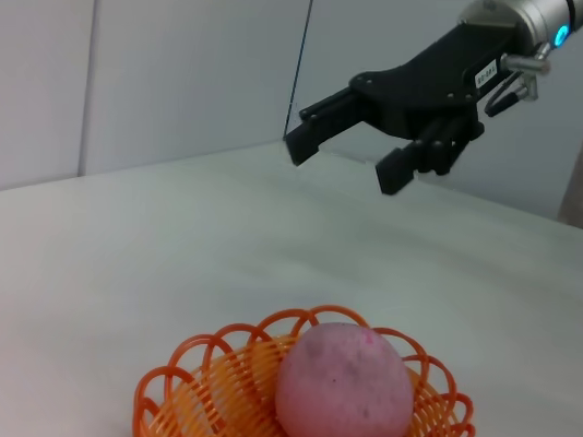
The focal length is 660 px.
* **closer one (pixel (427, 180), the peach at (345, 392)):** The peach at (345, 392)
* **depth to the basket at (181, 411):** 28.4 cm
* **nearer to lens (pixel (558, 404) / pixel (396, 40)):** Pixel (558, 404)
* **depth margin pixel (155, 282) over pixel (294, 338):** 10.0 cm
